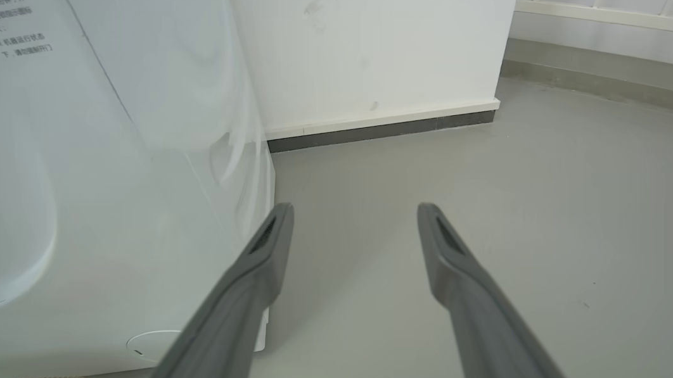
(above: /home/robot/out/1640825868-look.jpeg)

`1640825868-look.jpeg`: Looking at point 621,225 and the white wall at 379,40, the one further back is the white wall at 379,40.
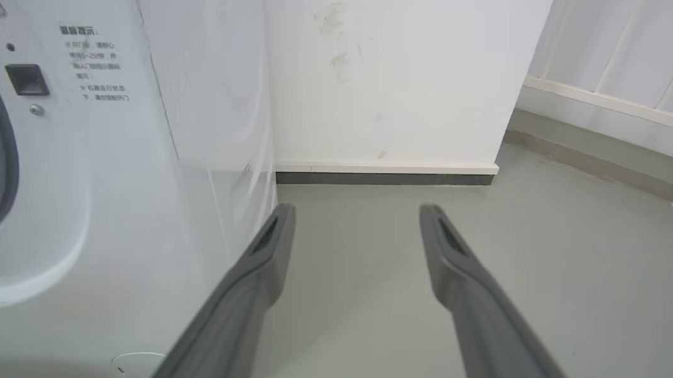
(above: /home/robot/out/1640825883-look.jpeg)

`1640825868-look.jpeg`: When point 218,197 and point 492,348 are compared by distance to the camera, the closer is point 492,348.
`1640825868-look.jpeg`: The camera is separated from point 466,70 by 86.8 cm.
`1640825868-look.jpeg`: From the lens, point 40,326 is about 36.6 cm away.
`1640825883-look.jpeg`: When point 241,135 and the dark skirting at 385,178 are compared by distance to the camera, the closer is point 241,135.
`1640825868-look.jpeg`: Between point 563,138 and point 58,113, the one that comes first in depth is point 58,113.
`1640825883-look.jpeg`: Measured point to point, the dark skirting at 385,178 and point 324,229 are 28.7 cm apart.
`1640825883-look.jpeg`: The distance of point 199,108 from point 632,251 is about 107.5 cm.
